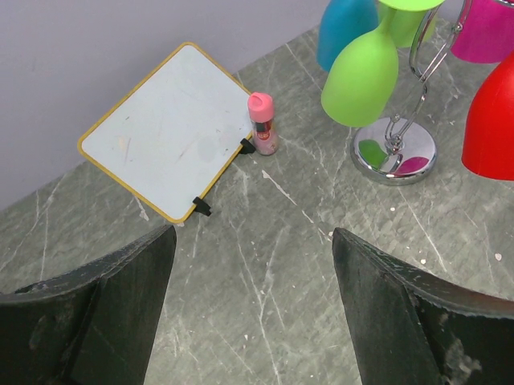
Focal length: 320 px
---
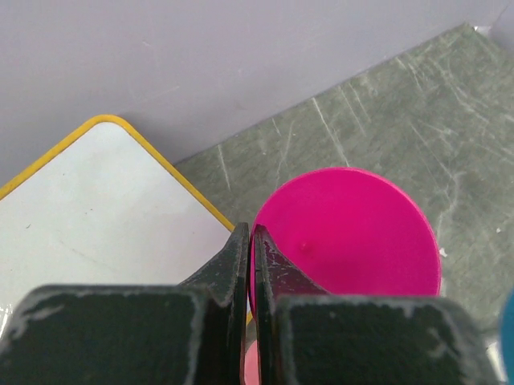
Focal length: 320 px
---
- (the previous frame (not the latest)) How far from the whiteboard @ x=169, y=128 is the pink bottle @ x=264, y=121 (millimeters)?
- approximately 169 mm
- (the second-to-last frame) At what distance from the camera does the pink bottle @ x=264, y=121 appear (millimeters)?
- approximately 527 mm
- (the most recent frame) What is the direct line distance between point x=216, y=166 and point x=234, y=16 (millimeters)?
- approximately 167 mm
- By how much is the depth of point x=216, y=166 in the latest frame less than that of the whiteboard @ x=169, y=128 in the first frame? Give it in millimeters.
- 175 mm
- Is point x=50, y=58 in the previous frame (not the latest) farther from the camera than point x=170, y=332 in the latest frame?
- yes
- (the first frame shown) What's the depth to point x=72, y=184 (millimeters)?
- approximately 641 mm
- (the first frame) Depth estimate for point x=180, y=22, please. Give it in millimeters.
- approximately 594 mm
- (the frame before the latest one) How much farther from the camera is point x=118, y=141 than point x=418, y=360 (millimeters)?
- approximately 448 mm
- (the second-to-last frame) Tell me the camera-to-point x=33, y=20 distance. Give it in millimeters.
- approximately 463 mm
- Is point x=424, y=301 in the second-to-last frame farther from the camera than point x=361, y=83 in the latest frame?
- no
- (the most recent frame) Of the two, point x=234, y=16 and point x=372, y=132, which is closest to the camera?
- point x=234, y=16
